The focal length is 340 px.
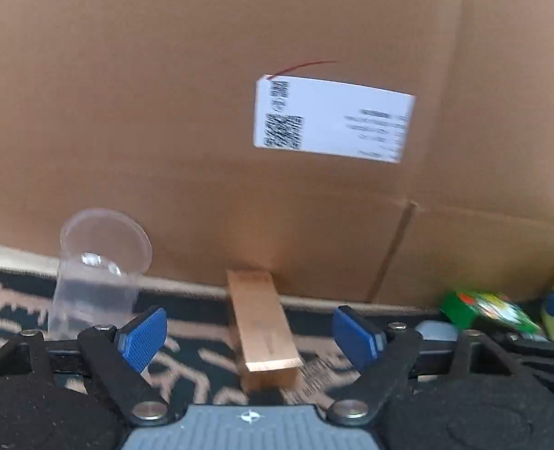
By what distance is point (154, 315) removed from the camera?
0.12 meters

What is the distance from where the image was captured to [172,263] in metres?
0.23

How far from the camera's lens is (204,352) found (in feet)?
0.65

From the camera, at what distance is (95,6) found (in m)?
0.13

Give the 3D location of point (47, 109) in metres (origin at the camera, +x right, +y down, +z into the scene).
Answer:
(-0.136, -0.071, 0.162)

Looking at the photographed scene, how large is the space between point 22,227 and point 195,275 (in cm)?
14.6

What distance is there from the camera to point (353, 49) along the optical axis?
148 mm

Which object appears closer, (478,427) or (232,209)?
(478,427)

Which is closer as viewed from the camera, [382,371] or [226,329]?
[382,371]

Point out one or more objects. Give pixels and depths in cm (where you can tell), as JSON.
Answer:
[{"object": "large cardboard box", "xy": [209, 101], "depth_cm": 16.5}, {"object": "clear plastic cup", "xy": [99, 271]}, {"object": "green box", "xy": [488, 307], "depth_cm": 22.2}, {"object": "long copper-coloured box", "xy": [261, 330], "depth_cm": 19.1}]

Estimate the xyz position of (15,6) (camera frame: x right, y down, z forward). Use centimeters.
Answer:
(-14.8, -12.9, 12.2)

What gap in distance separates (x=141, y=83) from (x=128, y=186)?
0.07 meters

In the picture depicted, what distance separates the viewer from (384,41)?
0.14 metres

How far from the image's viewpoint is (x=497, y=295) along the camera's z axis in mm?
246

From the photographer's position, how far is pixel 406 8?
0.13 m

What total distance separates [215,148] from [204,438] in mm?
153

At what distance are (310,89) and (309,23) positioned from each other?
0.113ft
